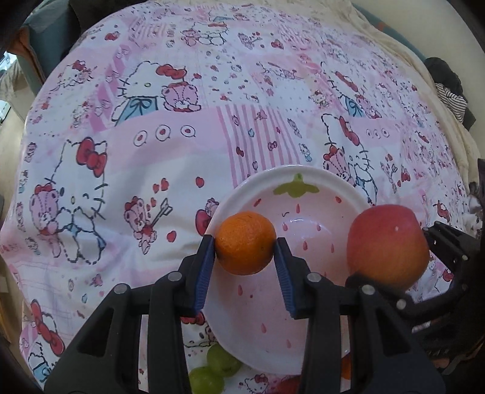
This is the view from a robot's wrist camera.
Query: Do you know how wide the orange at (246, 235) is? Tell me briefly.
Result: roughly 1.5in
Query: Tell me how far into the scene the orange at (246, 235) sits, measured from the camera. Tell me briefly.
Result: Maybe 4.3in.
